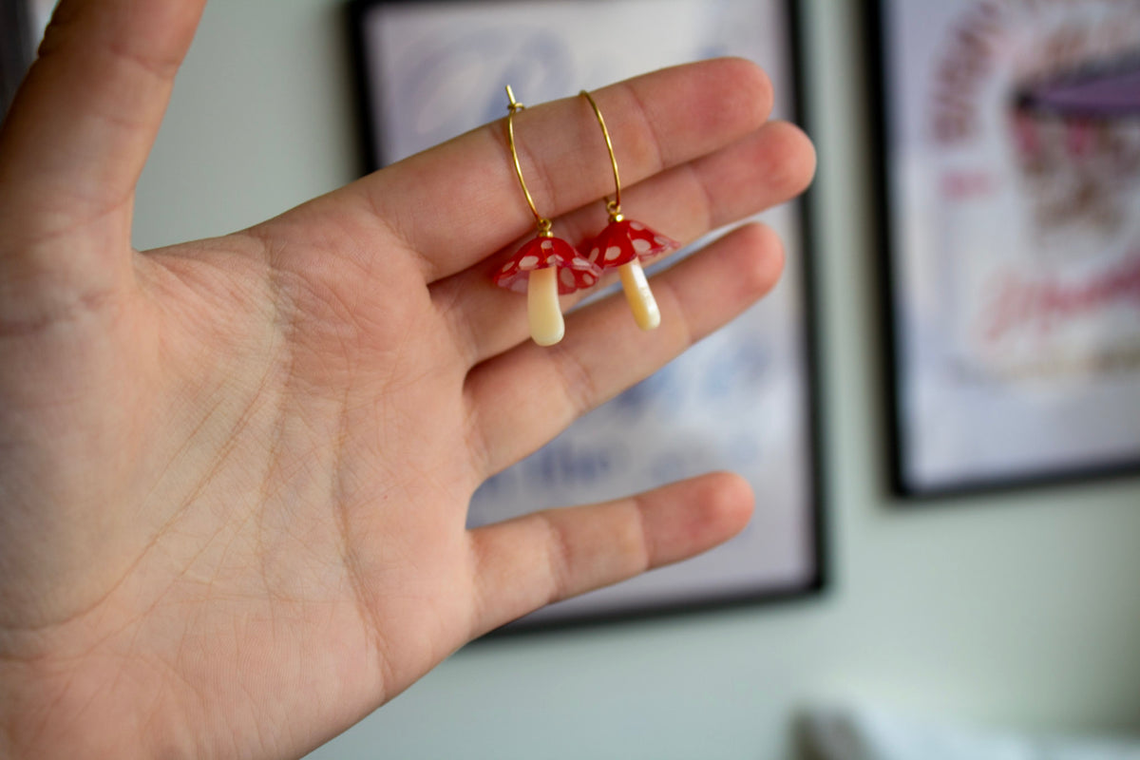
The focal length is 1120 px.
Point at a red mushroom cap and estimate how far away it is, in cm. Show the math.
Location: (545, 258)
Edges: (503, 266), (599, 268)
Size in pixels = √((599 − 503)² + (268 − 266)²) = 96 px
Physical size ≈ 1.7 cm
Distance = focal length × physical size ÷ size in pixels = 1120 × 1.7 ÷ 96 = 19.8 cm
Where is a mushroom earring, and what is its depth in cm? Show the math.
Location: (541, 262)
Edges: (509, 86), (555, 342)
Size in pixels = √((555 − 509)² + (342 − 86)²) = 260 px
Physical size ≈ 4.5 cm
Distance = focal length × physical size ÷ size in pixels = 1120 × 4.5 ÷ 260 = 19.4 cm
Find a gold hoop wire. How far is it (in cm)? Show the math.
Location: (518, 165)
Edges: (506, 85), (541, 234)
Size in pixels = √((541 − 506)² + (234 − 85)²) = 153 px
Physical size ≈ 2.7 cm
Distance = focal length × physical size ÷ size in pixels = 1120 × 2.7 ÷ 153 = 19.8 cm
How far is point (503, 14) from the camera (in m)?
0.27
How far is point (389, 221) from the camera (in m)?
0.19
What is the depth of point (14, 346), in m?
0.15
